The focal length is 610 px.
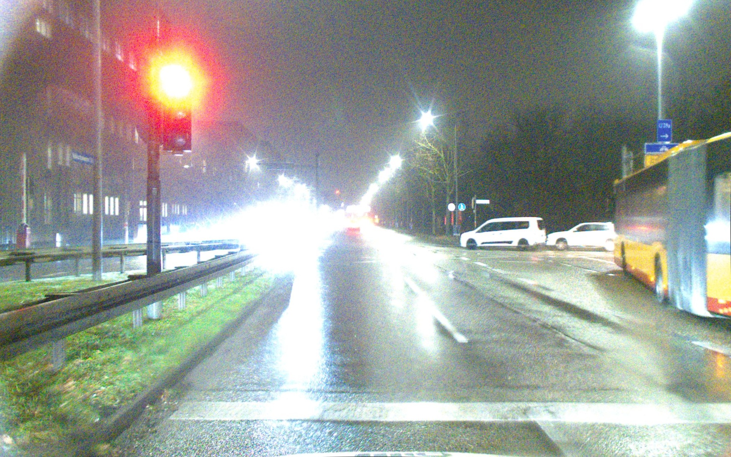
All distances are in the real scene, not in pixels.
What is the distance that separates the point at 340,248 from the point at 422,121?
67.3ft

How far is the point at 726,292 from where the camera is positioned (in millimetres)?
9032

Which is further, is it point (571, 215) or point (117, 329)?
point (571, 215)

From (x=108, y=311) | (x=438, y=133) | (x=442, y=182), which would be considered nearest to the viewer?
(x=108, y=311)

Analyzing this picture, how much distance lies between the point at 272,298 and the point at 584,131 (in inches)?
1898

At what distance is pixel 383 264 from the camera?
21.8 m

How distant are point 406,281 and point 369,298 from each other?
3.53m

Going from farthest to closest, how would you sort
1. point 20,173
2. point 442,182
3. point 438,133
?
point 438,133
point 442,182
point 20,173

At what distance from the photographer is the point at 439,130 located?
5619cm

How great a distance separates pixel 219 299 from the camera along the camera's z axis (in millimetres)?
10443

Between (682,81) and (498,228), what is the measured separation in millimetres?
12231

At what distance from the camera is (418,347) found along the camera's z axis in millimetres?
7852

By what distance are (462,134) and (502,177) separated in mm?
21429

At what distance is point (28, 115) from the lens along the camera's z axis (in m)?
45.0

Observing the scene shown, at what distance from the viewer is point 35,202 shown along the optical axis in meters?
38.3

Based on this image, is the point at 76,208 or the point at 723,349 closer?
the point at 723,349

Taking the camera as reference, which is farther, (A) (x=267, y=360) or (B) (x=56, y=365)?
(A) (x=267, y=360)

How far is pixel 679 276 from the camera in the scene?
429 inches

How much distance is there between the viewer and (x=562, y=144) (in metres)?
55.5

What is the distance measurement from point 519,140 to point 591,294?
58.0m

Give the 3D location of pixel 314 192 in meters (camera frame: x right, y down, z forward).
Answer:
(-3.93, -2.10, 42.16)

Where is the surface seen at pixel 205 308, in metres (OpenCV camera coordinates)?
(-2.60, 1.24, 9.59)

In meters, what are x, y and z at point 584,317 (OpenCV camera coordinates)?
(3.63, 1.50, 10.44)
